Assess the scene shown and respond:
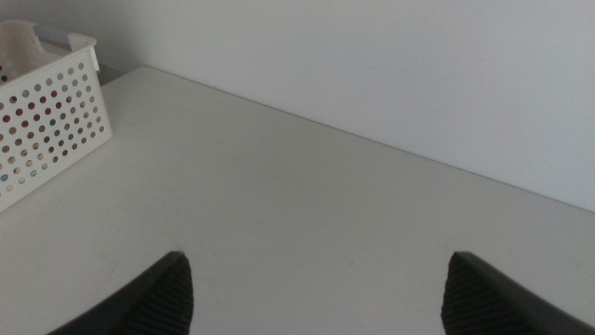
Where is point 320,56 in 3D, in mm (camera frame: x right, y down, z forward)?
(30, -150, 572)

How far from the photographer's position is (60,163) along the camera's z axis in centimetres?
55.0

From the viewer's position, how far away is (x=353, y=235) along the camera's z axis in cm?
47.4

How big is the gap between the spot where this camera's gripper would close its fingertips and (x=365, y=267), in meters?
0.34

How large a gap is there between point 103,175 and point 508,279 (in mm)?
564

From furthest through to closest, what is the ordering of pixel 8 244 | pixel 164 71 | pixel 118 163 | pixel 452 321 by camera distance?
pixel 164 71
pixel 118 163
pixel 8 244
pixel 452 321

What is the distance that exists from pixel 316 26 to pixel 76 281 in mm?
409

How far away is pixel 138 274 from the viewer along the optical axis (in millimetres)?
441

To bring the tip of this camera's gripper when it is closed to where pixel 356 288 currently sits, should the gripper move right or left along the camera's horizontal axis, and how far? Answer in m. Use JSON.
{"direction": "right", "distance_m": 0.052}

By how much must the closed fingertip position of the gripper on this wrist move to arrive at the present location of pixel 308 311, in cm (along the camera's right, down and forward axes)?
(0.3, 10.6, 28.4)

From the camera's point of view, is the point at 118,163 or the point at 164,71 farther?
the point at 164,71

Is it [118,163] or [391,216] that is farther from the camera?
[118,163]

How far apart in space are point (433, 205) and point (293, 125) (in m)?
0.25

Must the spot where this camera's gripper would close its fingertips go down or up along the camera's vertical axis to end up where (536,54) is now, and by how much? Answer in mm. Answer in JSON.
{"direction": "up", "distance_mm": 146}

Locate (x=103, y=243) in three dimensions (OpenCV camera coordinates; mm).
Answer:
(-218, 86, 475)

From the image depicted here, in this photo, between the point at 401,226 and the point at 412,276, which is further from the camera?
the point at 401,226

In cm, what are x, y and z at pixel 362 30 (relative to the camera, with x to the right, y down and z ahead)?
(7.9, -16.8, 51.9)

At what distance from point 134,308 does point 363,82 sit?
0.51 meters

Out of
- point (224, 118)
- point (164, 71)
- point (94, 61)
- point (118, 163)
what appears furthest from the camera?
point (164, 71)

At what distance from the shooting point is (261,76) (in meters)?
0.65

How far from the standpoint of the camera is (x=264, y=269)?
1.449 ft

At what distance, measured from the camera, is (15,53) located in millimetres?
613

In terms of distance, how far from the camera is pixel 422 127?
0.55 metres

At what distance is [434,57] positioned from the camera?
19.26 inches

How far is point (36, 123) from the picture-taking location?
49.7 cm

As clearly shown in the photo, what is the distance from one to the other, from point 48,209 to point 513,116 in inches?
22.10

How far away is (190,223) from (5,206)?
0.22m
